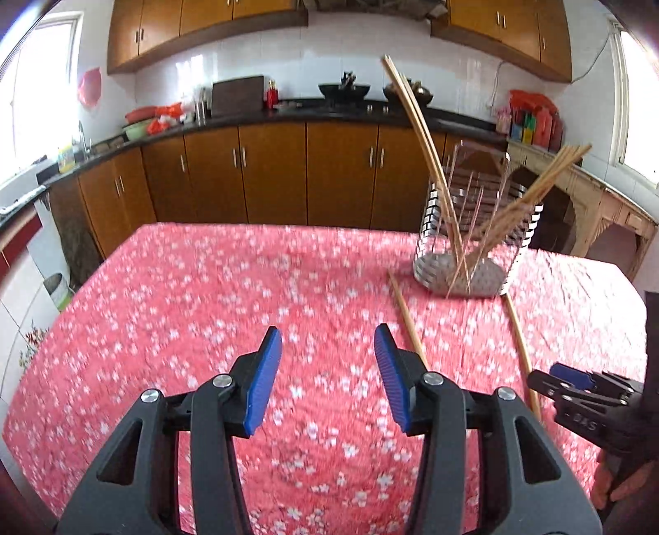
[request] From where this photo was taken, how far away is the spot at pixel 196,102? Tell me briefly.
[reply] Depth: 144 cm.
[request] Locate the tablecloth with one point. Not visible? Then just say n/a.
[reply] 185,309
